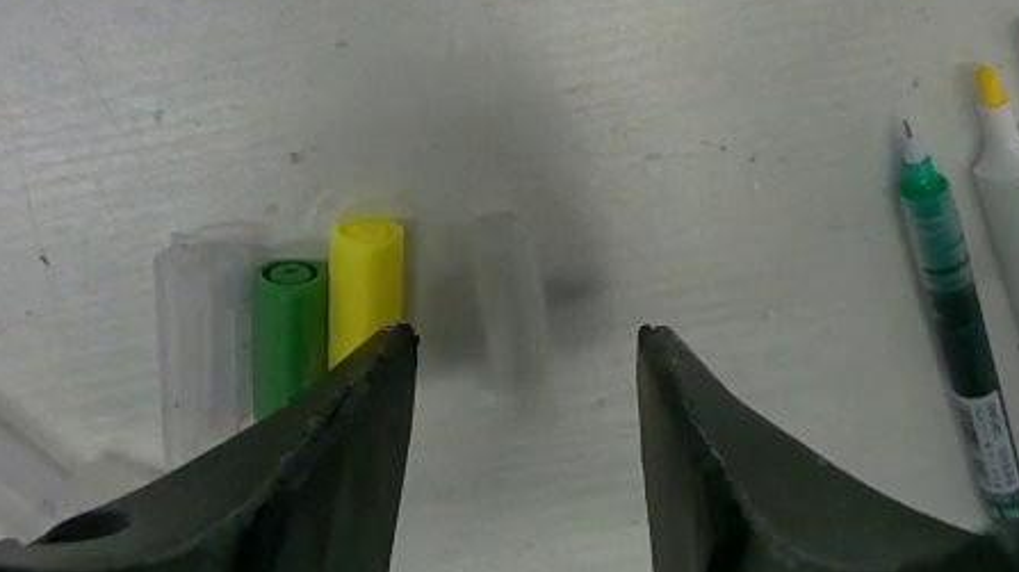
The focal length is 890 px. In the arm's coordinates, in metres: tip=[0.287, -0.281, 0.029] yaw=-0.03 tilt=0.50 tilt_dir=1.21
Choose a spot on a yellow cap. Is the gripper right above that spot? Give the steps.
Yellow cap: at (365, 288)
Going straight down, the gripper lands at: (524, 297)
Gap right in the picture ≈ -0.027 m
Gap up in the picture ≈ 0.007 m
Picture right, in the arm's axes = (cos(yaw), sin(yaw)) = (cos(-0.03), sin(-0.03)) = (1.000, -0.030)
Picture up, in the arm's axes = (-sin(yaw), cos(yaw)) = (0.030, 1.000)
Move = gap right · picture right + gap up · picture up = -0.027 · (1.000, -0.030) + 0.007 · (0.030, 1.000) = (-0.027, 0.008) m
Target = tip + move = (0.287, -0.281) + (-0.027, 0.008) = (0.260, -0.273) m
Length of the move = √((-0.027)² + 0.008²) = 0.028 m
Lined up (within 0.02 m)? 0.028 ≥ 0.02, so no
